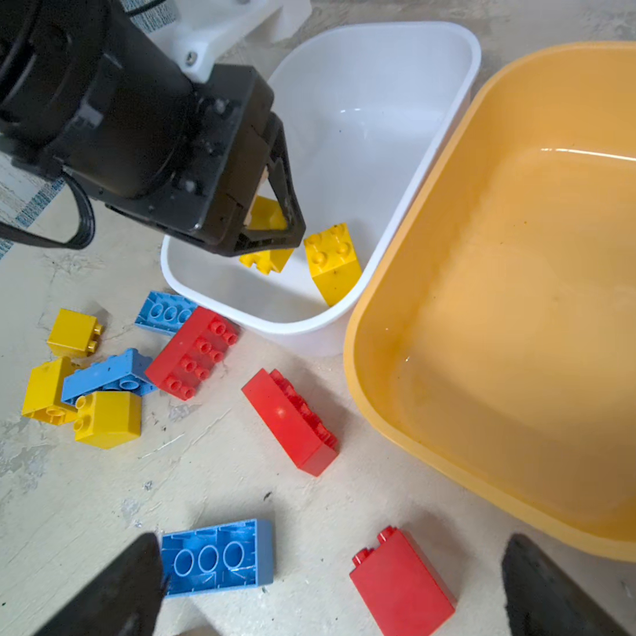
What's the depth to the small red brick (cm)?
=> 18.0 centimetres
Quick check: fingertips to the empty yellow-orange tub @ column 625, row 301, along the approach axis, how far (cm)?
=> 15.1 centimetres
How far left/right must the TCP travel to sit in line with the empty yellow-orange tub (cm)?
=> 16.8 centimetres right
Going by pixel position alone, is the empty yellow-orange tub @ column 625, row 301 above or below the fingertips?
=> above
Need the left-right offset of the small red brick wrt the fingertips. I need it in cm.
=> 3.1 centimetres right
